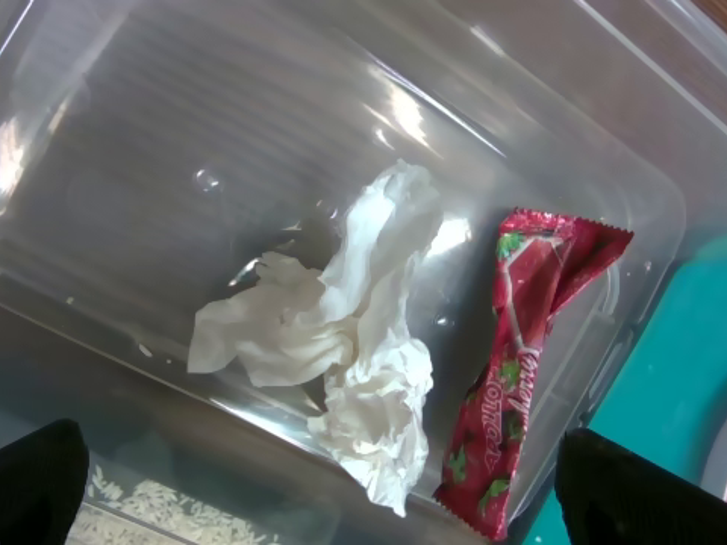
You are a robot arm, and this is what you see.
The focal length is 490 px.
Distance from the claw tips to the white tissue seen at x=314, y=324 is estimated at 7.3 cm.
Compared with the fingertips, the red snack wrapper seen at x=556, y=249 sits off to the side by 10.3 cm to the right.
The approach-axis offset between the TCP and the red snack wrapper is 12.8 cm.
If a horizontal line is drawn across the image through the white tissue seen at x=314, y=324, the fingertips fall below it.
